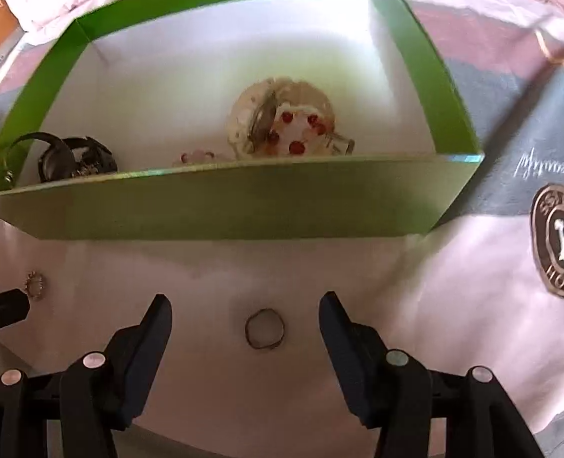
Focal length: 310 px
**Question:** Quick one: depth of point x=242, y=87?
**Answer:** Approximately 21.4 cm

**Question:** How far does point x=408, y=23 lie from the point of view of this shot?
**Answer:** Approximately 13.4 cm

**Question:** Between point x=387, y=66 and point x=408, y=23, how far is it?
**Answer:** Approximately 6.5 cm

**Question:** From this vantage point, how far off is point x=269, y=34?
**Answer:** Approximately 23.8 cm

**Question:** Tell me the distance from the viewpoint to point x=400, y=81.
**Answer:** Approximately 17.5 cm

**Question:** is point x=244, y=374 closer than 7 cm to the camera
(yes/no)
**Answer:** No

